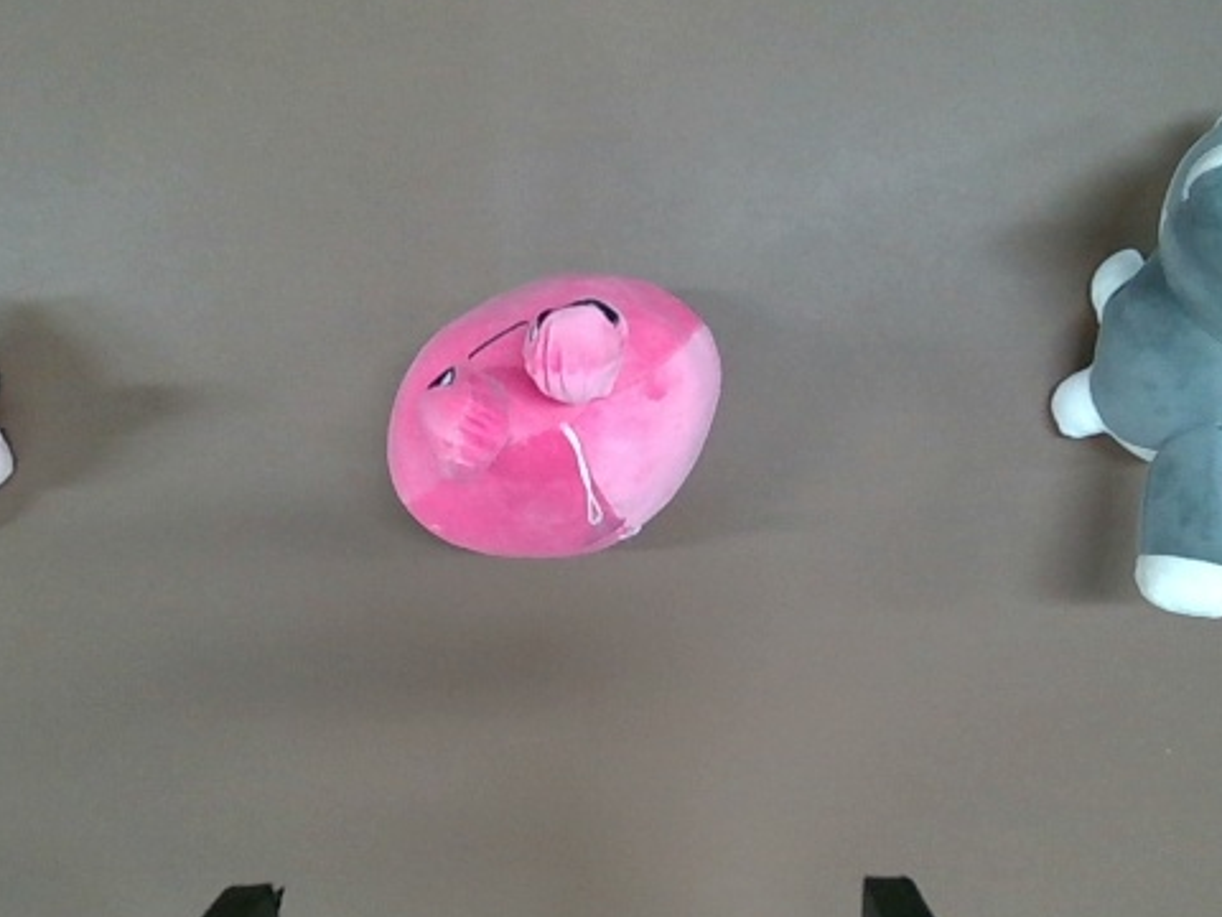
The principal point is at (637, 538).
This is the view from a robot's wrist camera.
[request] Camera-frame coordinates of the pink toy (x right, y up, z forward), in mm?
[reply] (-38, 60, 462)
